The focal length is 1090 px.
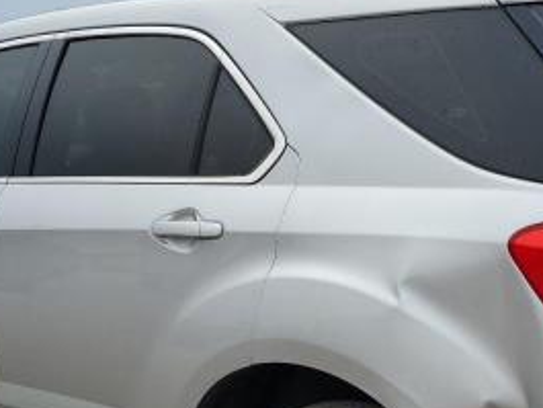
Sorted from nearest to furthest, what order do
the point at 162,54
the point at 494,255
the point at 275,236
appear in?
the point at 494,255 < the point at 275,236 < the point at 162,54

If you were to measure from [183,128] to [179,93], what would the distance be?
11 centimetres

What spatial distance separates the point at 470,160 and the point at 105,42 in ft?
4.56

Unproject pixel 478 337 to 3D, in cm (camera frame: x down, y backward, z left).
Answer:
(27, -221, -42)

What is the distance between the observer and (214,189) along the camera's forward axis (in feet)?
9.27

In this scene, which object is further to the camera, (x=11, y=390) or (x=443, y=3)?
(x=11, y=390)

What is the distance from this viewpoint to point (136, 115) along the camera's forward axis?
3165mm

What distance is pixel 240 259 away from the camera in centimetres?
268

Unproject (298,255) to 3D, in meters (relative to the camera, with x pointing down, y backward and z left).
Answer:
(0.12, -2.55, -0.06)

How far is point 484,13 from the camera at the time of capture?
2494 mm

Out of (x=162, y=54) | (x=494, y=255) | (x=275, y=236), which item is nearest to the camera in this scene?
(x=494, y=255)

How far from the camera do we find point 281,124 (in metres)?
2.74

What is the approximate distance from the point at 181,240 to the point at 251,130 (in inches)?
13.2

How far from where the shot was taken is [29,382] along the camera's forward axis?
3.31m

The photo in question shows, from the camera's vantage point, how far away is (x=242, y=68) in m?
2.87

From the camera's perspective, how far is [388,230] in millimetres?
2398

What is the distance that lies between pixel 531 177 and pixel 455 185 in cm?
17

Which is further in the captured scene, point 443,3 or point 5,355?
point 5,355

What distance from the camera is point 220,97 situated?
2929 millimetres

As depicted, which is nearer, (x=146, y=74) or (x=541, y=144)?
(x=541, y=144)

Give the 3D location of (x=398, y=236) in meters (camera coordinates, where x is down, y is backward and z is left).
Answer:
(0.07, -2.37, -0.28)

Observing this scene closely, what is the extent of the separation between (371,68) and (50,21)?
137 cm

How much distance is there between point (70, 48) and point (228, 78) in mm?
745
